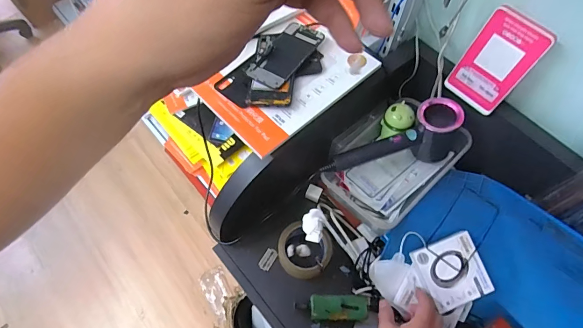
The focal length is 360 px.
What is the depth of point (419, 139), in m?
0.59
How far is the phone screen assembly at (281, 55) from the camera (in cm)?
59.9
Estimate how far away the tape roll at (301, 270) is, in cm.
66.8
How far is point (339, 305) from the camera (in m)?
0.61
